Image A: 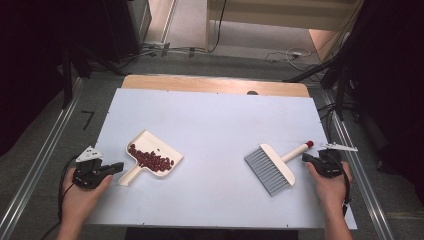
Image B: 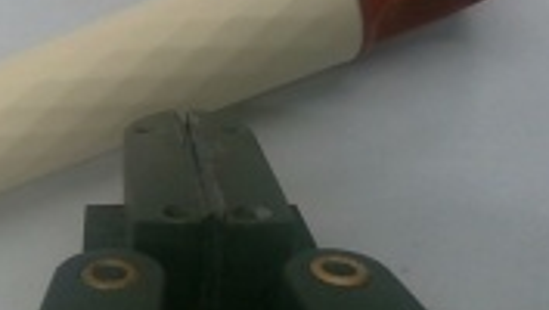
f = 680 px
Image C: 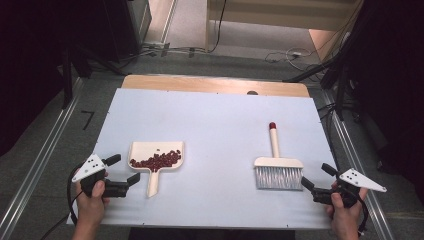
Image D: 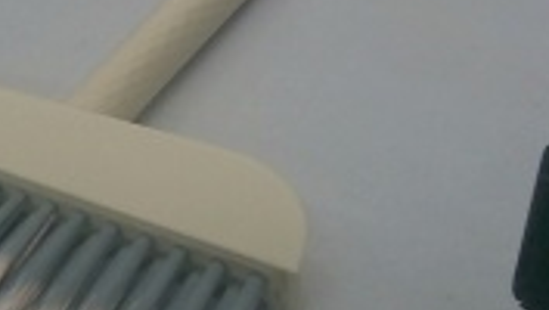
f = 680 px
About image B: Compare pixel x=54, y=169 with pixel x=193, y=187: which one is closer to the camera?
pixel x=193, y=187
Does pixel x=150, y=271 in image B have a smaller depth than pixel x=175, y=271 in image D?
Yep
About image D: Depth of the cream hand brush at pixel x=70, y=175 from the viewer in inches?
7.1
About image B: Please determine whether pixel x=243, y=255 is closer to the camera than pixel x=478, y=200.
Yep
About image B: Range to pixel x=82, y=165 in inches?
4.8
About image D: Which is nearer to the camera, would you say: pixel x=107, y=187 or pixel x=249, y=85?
pixel x=107, y=187
